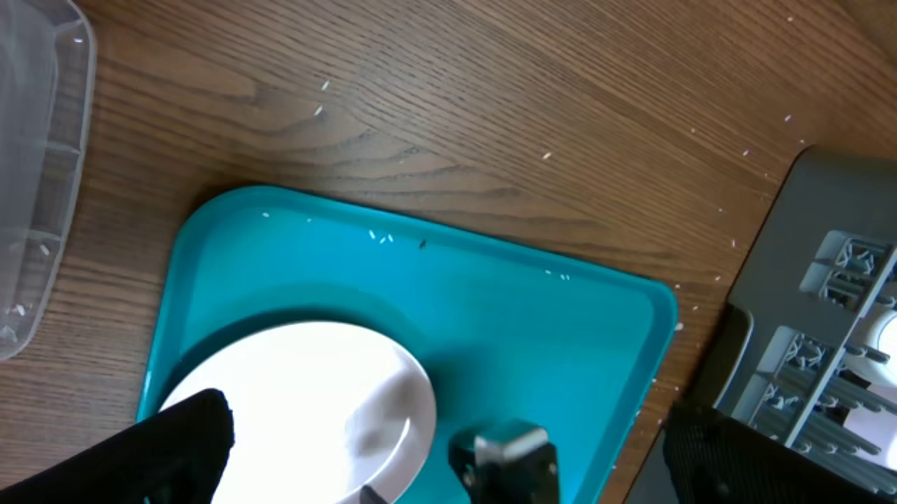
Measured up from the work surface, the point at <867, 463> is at fourteen centimetres.
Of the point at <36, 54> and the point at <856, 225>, the point at <36, 54> is lower.
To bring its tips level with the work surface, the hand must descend twenty-one centimetres.
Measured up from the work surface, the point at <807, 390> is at nine centimetres.
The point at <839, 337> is ten centimetres above the work surface.
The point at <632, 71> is zero centimetres above the work surface.
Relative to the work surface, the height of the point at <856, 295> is nine centimetres.
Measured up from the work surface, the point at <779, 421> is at nine centimetres.
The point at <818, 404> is ten centimetres above the work surface.
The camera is twenty-eight centimetres above the work surface.
